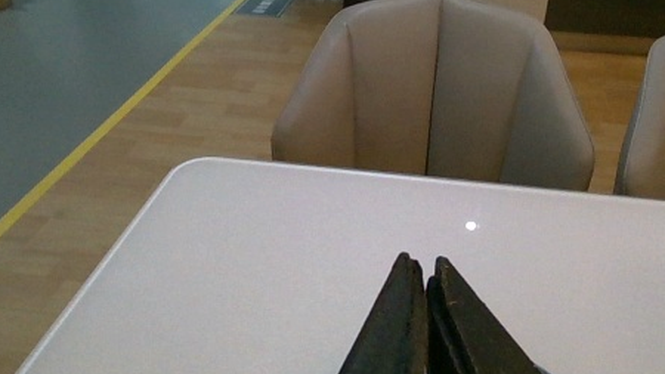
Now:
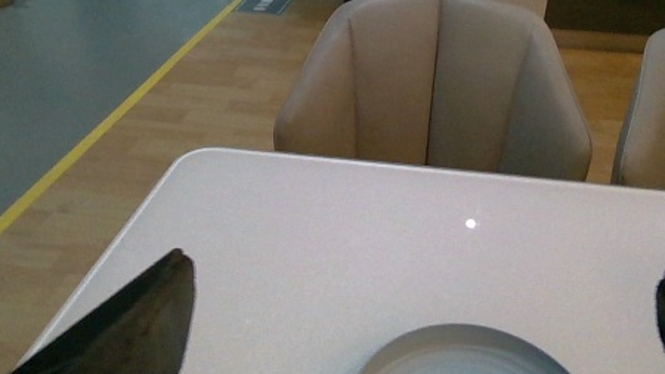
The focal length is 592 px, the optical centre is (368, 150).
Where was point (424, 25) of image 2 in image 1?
[424, 31]
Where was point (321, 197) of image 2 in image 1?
[319, 207]
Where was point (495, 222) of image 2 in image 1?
[496, 233]
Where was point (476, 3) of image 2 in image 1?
[477, 9]
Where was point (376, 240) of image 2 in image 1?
[375, 252]
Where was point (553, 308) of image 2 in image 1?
[556, 323]
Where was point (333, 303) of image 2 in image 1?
[331, 319]
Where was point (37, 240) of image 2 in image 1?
[34, 245]
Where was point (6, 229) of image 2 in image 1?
[3, 235]
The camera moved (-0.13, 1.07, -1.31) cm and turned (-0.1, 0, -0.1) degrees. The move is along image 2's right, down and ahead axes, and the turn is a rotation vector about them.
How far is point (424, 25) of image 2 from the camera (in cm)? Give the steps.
Match in image 1: (424, 31)
Lens distortion: small
Without the rotation = (424, 31) rotated by (0.1, 0, 0.1) degrees = (424, 30)
Parallax in y = 30 - 25 = 5 px, too small to triangulate
Estimated depth ~ 91.3 cm
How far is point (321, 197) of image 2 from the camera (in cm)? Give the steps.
Match in image 1: (319, 207)
Lens distortion: small
Without the rotation = (319, 207) rotated by (0.1, 0, 0.1) degrees = (319, 206)
Parallax in y = 206 - 197 = 9 px, too small to triangulate
Estimated depth ~ 75.1 cm
